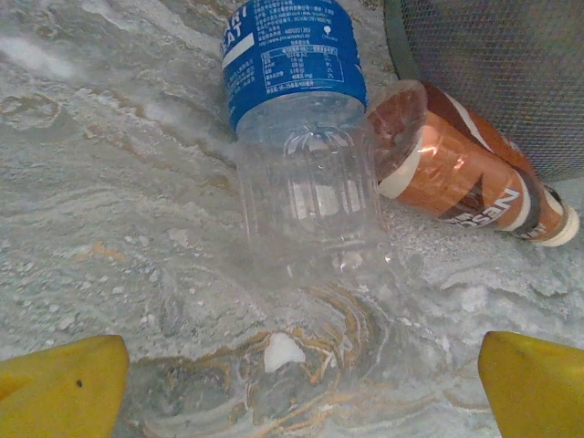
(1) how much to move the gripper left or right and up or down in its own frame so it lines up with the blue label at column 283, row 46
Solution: In the tool frame, pointing the fingers straight at the blue label at column 283, row 46 calls for a shift of 0.8 centimeters to the left and 7.3 centimeters up.
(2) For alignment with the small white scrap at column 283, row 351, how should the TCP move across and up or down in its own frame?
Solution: The alignment correction needed for the small white scrap at column 283, row 351 in the gripper's frame is 0.9 centimeters to the left and 6.5 centimeters down.
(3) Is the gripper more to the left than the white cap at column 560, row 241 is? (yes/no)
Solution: yes
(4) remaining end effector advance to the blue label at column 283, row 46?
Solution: I'd say 8.8 centimeters.
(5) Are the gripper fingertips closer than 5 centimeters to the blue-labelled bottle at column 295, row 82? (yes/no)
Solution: no
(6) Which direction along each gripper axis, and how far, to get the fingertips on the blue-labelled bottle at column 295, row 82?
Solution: You'd move 0.3 centimeters to the left, 6.0 centimeters up and 8.0 centimeters forward.
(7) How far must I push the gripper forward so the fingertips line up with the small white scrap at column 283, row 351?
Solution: That'd be 6.4 centimeters.
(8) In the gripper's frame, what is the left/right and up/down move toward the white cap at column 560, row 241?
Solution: The sideways and vertical offset from the gripper's axis to the white cap at column 560, row 241 is 17.3 centimeters to the right and 4.3 centimeters down.
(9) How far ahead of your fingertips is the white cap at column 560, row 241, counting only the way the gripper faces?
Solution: Close to 14.0 centimeters.
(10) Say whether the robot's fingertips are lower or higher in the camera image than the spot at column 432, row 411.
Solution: In the camera image, the robot's fingertips appear higher than the spot at column 432, row 411.
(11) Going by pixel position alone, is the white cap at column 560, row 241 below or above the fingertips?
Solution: In the photo, the white cap at column 560, row 241 is above the fingertips.
